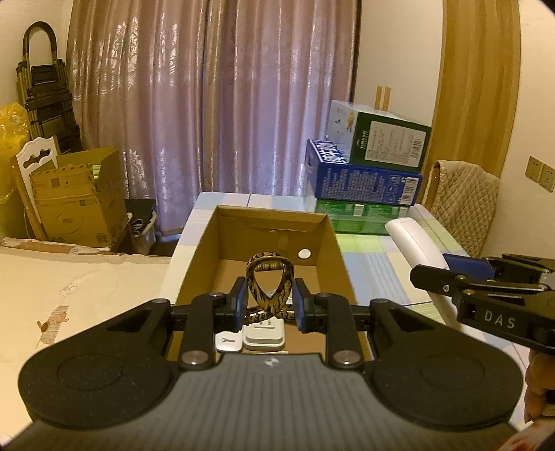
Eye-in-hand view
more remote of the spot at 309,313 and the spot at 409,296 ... The spot at 409,296
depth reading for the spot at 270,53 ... 1279 millimetres
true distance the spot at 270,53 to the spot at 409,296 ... 1415 millimetres
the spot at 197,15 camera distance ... 1098 millimetres
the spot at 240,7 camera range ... 1093 millimetres
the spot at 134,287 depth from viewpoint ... 783 millimetres
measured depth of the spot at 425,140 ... 531 millimetres
